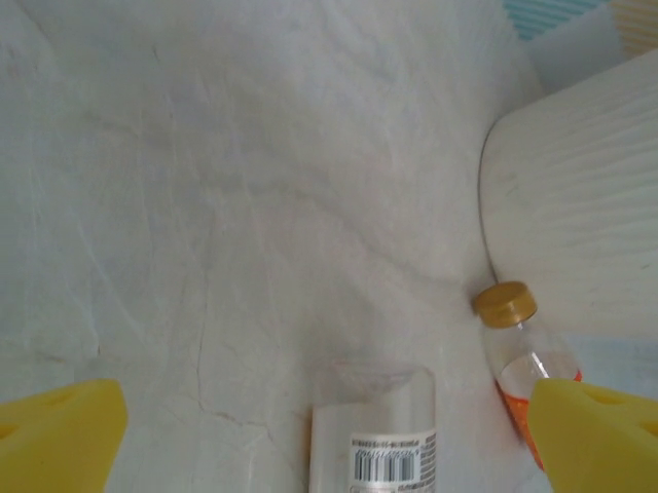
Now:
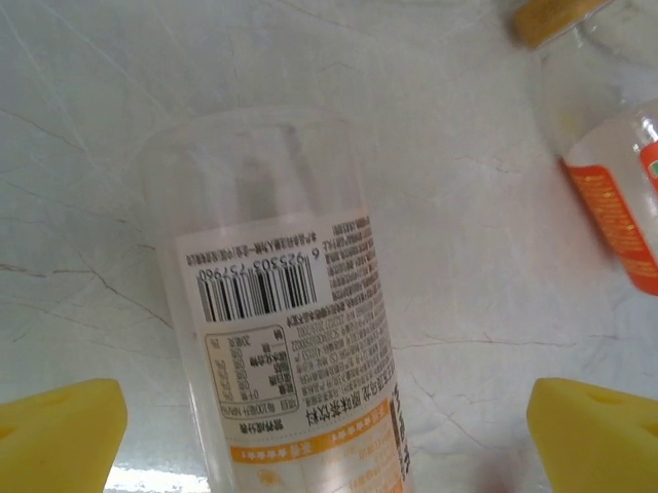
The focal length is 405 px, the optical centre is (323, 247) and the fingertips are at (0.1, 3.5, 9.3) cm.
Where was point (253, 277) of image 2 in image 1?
[387, 460]
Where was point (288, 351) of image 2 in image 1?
out of view
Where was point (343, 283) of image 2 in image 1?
[425, 470]
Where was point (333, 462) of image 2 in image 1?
out of view
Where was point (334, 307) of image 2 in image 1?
[420, 484]
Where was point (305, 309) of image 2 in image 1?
[408, 482]
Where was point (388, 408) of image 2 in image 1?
out of view
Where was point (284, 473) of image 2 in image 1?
out of view
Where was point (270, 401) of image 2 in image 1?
out of view
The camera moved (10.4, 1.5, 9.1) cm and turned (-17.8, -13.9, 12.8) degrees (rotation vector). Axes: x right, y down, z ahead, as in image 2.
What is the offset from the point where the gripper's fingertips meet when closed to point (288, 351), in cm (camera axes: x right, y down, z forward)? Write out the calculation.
Same point in image 1: out of view, so can't triangulate
Depth by eye ≈ 8.3 cm
Right of the camera = (x - centre x) × depth / focal length = (288 - 323) × 8.3 / 405 = -0.7 cm
Down from the camera = (y - centre y) × depth / focal length = (351 - 247) × 8.3 / 405 = 2.1 cm
Offset = (right, down, depth) - fingertips = (-0.7, 2.1, 8.3) - (0.1, 3.5, 9.3) = (-0.8, -1.4, -1.0) cm
Between the fingers? maybe
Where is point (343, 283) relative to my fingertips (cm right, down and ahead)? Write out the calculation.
Same point in image 1: (425, 470)
Lens distortion: small
With the camera's turn undone = (425, 470) rotated by (17.8, 13.9, -12.8) degrees = (556, 303)
Shift in x = 556 - 343 = 213 px
Pixels from centre = 556 - 323 = 233 px
Depth = (focal length × move right - pixels from centre × move ahead) / shift = (405 × 10.4 - 233 × 9.1) / 213 = (4212 - 2120.3) / 213 = 2091.7 / 213 = 9.8 cm
Right of the camera = (x - centre x) × depth / focal length = (343 - 323) × 9.8 / 405 = 0.5 cm
Down from the camera = (y - centre y) × depth / focal length = (283 - 247) × 9.8 / 405 = 0.9 cm
Offset = (right, down, depth) - fingertips = (0.5, 0.9, 9.8) - (0.1, 3.5, 9.3) = (0.4, -2.6, 0.5) cm
Between the fingers? no
